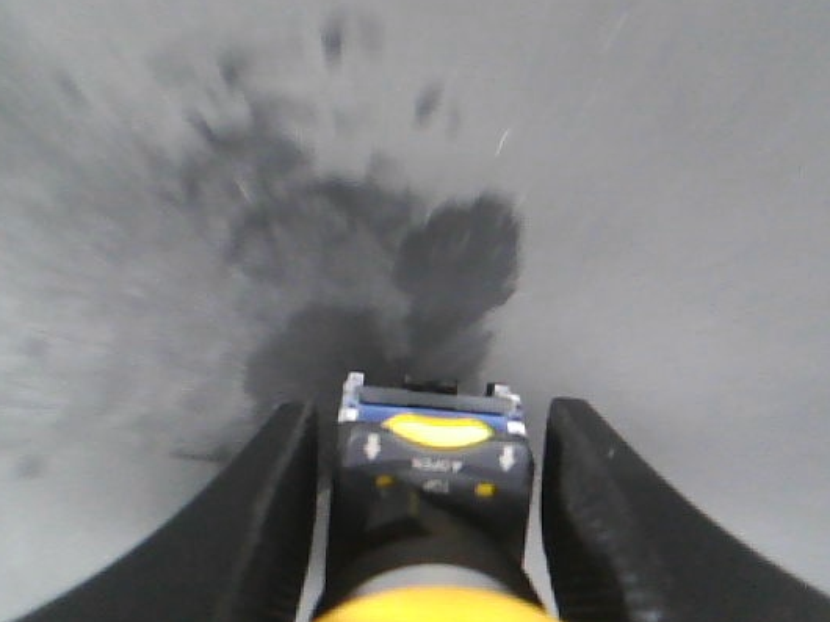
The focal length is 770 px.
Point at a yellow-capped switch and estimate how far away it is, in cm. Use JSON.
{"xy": [426, 431], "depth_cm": 12.1}
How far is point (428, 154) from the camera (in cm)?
28.0
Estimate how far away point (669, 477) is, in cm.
23.9
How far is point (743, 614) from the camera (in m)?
0.066
